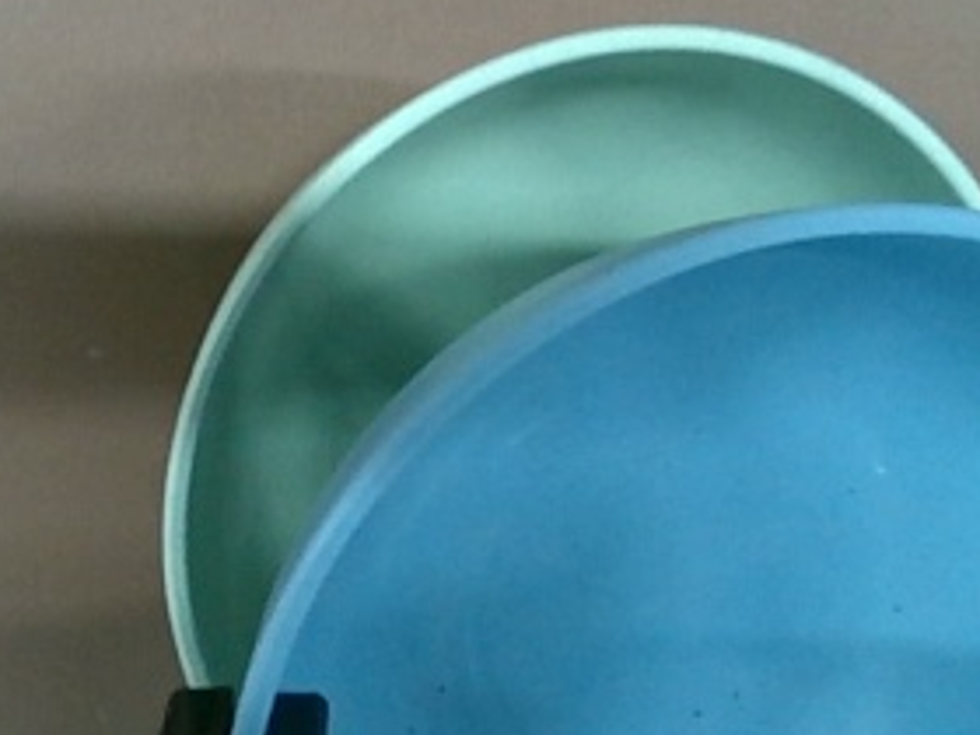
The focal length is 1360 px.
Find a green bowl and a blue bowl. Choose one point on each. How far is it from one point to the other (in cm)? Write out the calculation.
Green bowl: at (579, 145), depth ≈ 19.9 cm
Blue bowl: at (859, 589), depth ≈ 18.1 cm
Gap across the image ≈ 7.0 cm
Depth gap = 19.9 - 18.1 = 1.8 cm
Distance = sqrt(gap across the image^2 + depth gap^2) = sqrt(7.0^2 + 1.8^2) = 7.2 cm
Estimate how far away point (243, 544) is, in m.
0.203
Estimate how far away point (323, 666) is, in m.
0.169
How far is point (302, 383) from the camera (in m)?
0.210
